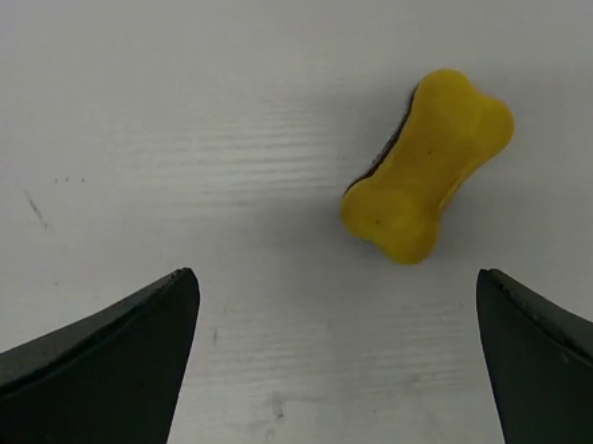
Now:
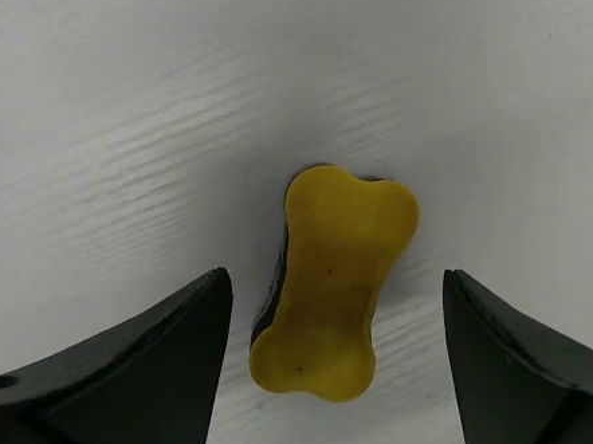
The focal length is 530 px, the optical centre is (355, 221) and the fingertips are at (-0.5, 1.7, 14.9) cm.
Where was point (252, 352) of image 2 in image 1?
[347, 194]
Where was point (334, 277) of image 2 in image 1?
[431, 158]
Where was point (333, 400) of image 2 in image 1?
[393, 259]
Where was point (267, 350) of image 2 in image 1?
[359, 197]
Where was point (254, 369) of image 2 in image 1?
[343, 208]
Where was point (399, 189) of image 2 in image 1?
[503, 109]
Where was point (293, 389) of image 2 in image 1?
[366, 236]
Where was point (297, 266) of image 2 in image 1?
[407, 138]
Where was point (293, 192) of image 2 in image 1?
[426, 81]
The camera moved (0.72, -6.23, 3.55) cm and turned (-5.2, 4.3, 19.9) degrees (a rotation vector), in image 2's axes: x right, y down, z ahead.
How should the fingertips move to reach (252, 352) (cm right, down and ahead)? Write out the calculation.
In image 1: (347, 194)
Lens distortion: small
Without the rotation = (347, 194) rotated by (5.2, -4.3, -19.9) degrees = (290, 157)
Shift in y = 157 − 352 = -195 px
Pixels from centre = 157 − 221 = -64 px
Depth = (focal length × move down − pixels from centre × move ahead) / shift = (530 × (-6.23) − (-64) × 3.55) / (-195) = (-3301.9 − (-227.2)) / (-195) = -3074.7 / (-195) = 15.8 cm
Right of the camera = (x − centre x) × depth / focal length = (252 − 355) × 15.8 / 530 = -3.1 cm
Down from the camera = (y − centre y) × depth / focal length = (352 − 221) × 15.8 / 530 = 3.9 cm
Offset = (right, down, depth) − fingertips = (-3.1, 3.9, 15.8) − (-0.5, 1.7, 14.9) = (-2.6, 2.2, 0.9) cm
Between the fingers? no
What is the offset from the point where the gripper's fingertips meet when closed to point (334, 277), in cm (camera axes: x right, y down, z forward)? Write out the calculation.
In image 1: (431, 158)
Lens distortion: small
Without the rotation = (431, 158) rotated by (5.2, -4.3, -19.9) degrees = (358, 94)
Shift in y = 94 − 277 = -183 px
Pixels from centre = 94 − 221 = -127 px
Depth = (focal length × move down − pixels from centre × move ahead) / shift = (530 × (-6.23) − (-127) × 3.55) / (-183) = (-3301.9 − (-450.85)) / (-183) = -2851.05 / (-183) = 15.6 cm
Right of the camera = (x − centre x) × depth / focal length = (334 − 355) × 15.6 / 530 = -0.6 cm
Down from the camera = (y − centre y) × depth / focal length = (277 − 221) × 15.6 / 530 = 1.6 cm
Offset = (right, down, depth) − fingertips = (-0.6, 1.6, 15.6) − (-0.5, 1.7, 14.9) = (-0.1, -0.1, 0.7) cm
Between the fingers? yes
